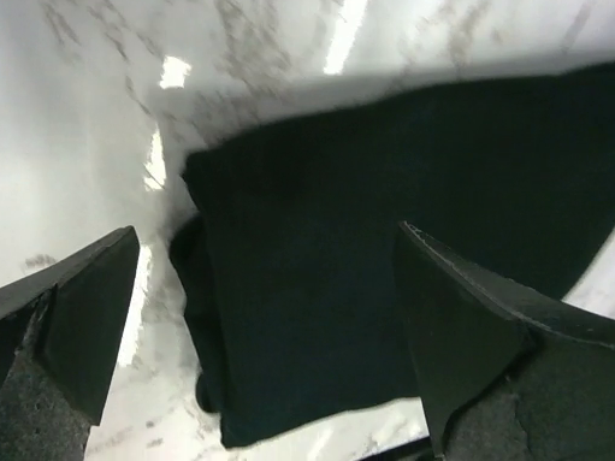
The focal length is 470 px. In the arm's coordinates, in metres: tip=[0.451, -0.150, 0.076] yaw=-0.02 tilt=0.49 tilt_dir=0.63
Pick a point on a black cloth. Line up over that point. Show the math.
Black cloth: at (521, 171)
Spot straight below the gripper: (207, 147)
Gap right in the image ≈ 0.166 m
Gap up in the image ≈ -0.043 m
Image right, in the arm's axes = (cos(yaw), sin(yaw)) = (cos(-0.02), sin(-0.02)) = (1.000, -0.020)
Image up, in the arm's axes = (-sin(yaw), cos(yaw)) = (0.020, 1.000)
Move = gap right × image right + gap up × image up = 0.166 × (1.000, -0.020) + (-0.043) × (0.020, 1.000) = (0.165, -0.046) m
New position = tip + move = (0.451, -0.150) + (0.165, -0.046) = (0.616, -0.196) m
Length of the move = √(0.165² + (-0.046)²) = 0.171 m
Already lined up (within 0.02 m)? 0.171 ≥ 0.02, so no
